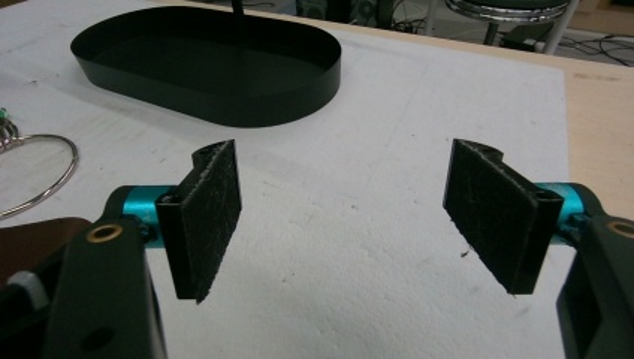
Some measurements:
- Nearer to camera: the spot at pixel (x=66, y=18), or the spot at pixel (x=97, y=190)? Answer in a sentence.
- Of the spot at pixel (x=66, y=18) and the spot at pixel (x=97, y=190), the lower depth value goes to the spot at pixel (x=97, y=190).
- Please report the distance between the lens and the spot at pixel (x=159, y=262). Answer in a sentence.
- The spot at pixel (x=159, y=262) lies at roughly 182 mm from the camera.
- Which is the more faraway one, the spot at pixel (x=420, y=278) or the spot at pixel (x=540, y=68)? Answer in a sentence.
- When the spot at pixel (x=420, y=278) and the spot at pixel (x=540, y=68) are compared by camera distance, the farther is the spot at pixel (x=540, y=68).
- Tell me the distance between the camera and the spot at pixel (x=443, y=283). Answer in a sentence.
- The spot at pixel (x=443, y=283) is at a depth of 167 mm.
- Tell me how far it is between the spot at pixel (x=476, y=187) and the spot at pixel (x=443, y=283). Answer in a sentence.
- The direct distance between the spot at pixel (x=476, y=187) and the spot at pixel (x=443, y=283) works out to 94 mm.
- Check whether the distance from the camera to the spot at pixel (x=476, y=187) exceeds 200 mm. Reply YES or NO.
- NO.
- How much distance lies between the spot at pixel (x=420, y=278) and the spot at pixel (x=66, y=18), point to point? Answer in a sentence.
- The Euclidean distance from the spot at pixel (x=420, y=278) to the spot at pixel (x=66, y=18) measures 604 mm.
